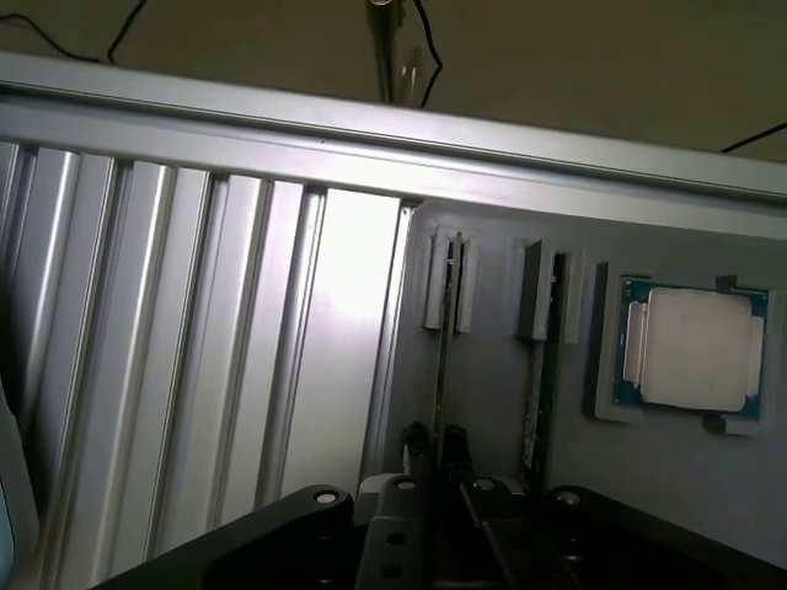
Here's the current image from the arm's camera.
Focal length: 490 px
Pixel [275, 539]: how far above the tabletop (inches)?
4.1
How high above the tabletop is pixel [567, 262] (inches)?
1.1
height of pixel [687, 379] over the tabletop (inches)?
0.9
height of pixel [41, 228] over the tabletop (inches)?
0.0
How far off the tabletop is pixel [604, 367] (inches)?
0.7
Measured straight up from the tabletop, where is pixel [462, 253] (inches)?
1.0
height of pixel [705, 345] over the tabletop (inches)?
0.9
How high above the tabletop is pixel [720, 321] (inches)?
0.9
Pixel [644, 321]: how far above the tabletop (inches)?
0.8
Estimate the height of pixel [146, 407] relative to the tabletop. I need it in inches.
0.0
